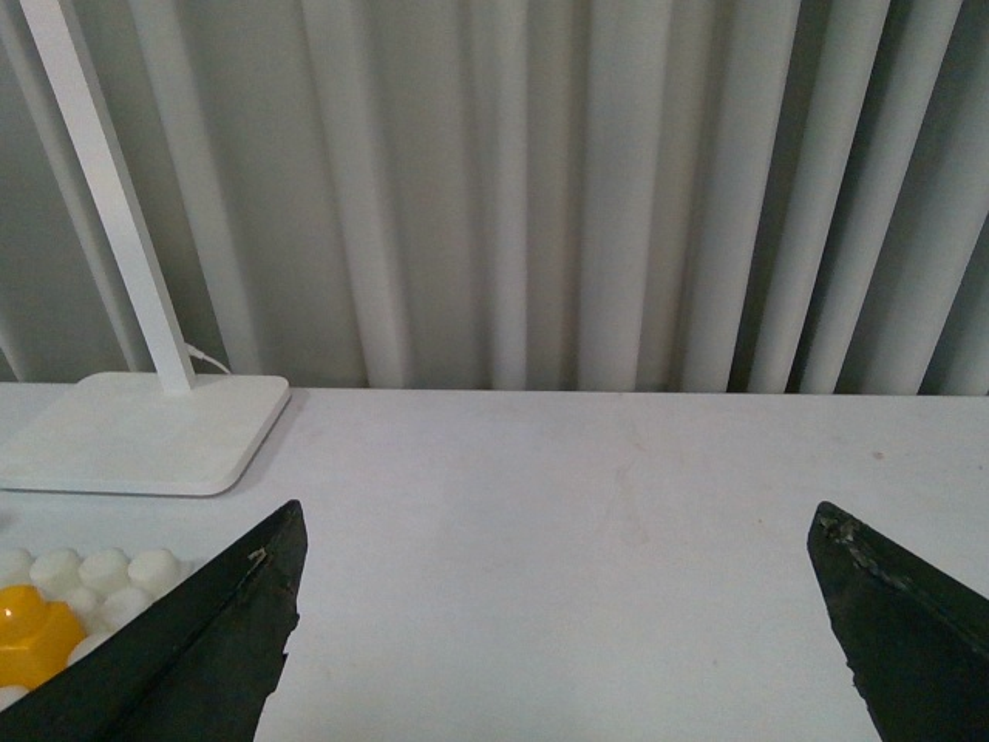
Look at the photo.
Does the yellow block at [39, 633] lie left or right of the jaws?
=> Left.
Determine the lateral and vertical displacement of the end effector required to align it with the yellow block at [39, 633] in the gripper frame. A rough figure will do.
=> Move 10 inches left and 8 inches down.
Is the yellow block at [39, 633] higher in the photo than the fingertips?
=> No.
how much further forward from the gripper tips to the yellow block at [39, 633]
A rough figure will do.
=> 5 inches more.
